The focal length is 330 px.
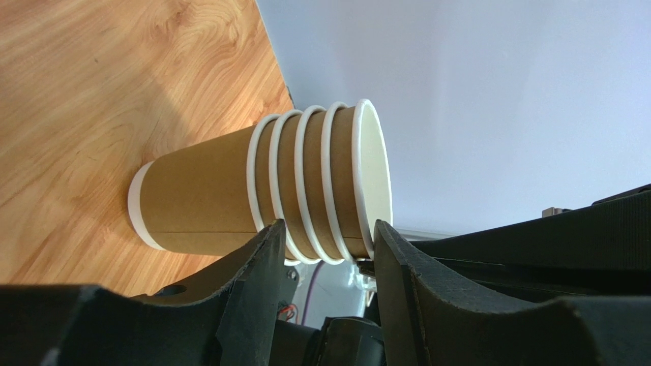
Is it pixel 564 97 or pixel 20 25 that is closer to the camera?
pixel 20 25

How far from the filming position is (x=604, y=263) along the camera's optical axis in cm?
9.3

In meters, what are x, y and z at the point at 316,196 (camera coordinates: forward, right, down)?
(0.141, -0.006, 0.005)

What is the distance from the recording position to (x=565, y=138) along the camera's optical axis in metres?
0.418

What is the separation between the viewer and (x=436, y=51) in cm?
37.4

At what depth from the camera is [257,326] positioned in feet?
0.303

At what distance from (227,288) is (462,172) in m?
0.501

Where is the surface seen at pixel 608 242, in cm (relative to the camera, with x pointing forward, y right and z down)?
(9.3, 8.0, 1.6)

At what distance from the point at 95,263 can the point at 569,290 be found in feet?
0.733

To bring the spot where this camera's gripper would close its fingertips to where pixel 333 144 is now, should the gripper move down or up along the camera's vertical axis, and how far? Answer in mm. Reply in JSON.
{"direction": "up", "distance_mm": 36}

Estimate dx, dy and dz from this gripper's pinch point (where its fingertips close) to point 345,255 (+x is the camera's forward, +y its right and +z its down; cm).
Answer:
(0.4, 0.8, 1.3)

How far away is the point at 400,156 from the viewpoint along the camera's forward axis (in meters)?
0.524

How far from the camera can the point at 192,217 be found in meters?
0.172

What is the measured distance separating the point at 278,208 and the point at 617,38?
379 millimetres

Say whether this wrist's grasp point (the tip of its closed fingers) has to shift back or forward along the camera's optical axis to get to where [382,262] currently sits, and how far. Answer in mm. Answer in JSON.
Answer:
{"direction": "back", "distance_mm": 34}

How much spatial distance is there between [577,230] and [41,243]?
225mm

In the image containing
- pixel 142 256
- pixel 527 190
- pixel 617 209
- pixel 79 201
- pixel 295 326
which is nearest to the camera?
pixel 617 209

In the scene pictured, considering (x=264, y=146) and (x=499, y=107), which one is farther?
(x=499, y=107)

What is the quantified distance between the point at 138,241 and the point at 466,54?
368mm

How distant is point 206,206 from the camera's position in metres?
0.166

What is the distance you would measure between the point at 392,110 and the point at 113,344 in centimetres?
45.1

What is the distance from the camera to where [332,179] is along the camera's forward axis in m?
0.136

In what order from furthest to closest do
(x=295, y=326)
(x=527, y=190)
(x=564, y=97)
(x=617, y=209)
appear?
1. (x=527, y=190)
2. (x=564, y=97)
3. (x=295, y=326)
4. (x=617, y=209)

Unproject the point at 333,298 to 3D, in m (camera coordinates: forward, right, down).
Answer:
(0.622, 0.007, 0.212)

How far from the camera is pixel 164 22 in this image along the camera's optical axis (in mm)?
216

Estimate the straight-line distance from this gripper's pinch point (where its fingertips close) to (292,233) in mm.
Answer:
17
